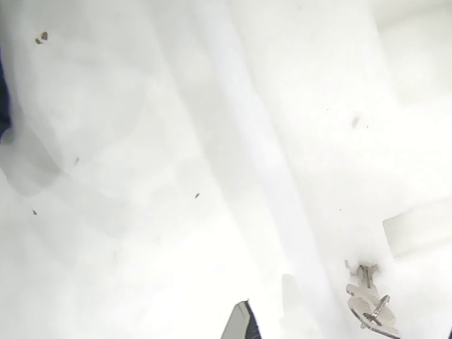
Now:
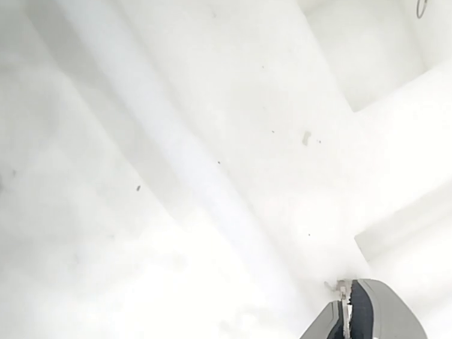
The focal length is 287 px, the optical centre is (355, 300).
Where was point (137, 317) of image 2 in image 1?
[162, 326]
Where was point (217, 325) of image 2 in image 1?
out of view
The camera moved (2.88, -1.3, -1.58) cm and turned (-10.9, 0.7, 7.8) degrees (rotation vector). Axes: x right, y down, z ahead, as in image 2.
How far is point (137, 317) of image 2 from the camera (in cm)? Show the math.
Match in image 1: (162, 326)
Lens distortion: too large to triangulate
Estimated depth ≈ 20.3 cm
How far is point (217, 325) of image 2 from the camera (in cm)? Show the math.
Match in image 1: out of view, so can't triangulate
Estimated depth ≈ 21.2 cm
